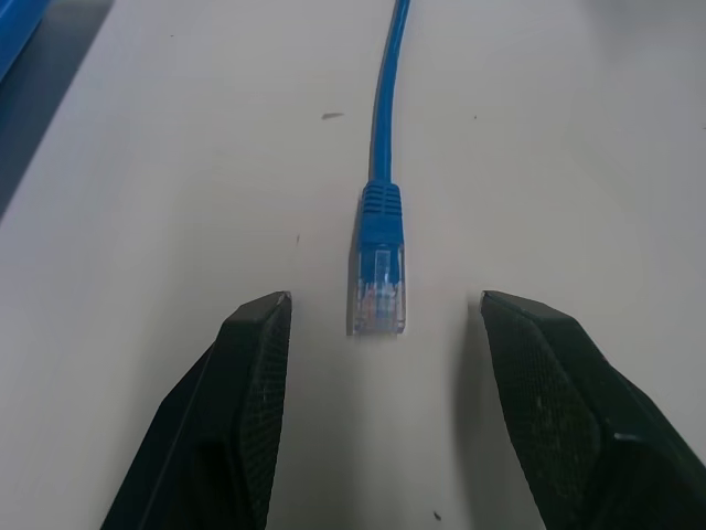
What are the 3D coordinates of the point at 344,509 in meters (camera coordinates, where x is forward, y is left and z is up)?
(0.085, 0.002, -0.048)

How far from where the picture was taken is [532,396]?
0.248ft

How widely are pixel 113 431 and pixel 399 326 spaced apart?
2.62 inches

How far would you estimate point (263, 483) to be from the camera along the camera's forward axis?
2.87 inches

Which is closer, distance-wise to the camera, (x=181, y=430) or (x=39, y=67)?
(x=181, y=430)

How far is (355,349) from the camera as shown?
10.1 centimetres

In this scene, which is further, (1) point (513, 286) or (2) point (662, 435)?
(1) point (513, 286)

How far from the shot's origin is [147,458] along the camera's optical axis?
60 mm

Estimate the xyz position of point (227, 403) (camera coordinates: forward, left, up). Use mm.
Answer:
(64, 18, -20)

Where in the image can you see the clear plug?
(377, 289)

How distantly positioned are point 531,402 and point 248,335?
0.051m

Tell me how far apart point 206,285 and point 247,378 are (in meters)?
0.048

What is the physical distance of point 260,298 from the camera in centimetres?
10.1

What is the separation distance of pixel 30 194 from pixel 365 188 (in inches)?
3.75

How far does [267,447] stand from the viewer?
77 mm

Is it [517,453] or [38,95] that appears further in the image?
[38,95]

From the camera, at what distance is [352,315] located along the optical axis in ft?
0.343

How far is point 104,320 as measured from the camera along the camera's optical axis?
0.104m
